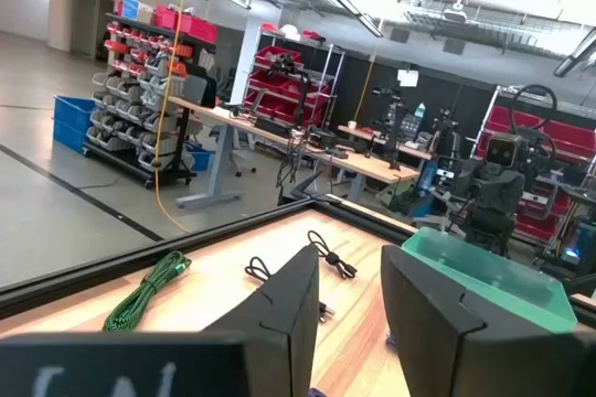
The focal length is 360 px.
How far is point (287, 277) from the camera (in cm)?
8.2
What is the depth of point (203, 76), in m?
2.677
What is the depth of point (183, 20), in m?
2.726
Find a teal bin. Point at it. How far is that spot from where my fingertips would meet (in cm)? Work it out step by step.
Where the fingertips would meet: at (352, 264), depth ≈ 11.0 cm
Teal bin: at (504, 279), depth ≈ 66.7 cm
Ahead = object depth - fingertip depth = 66.7 - 11.0 = 55.7 cm
Right of the fingertips ≈ 33.8 cm
Down from the fingertips ≈ 12.7 cm
Distance = √(ahead² + right² + down²) = √(55.7² + 33.8² + 12.7²) = 66.4 cm
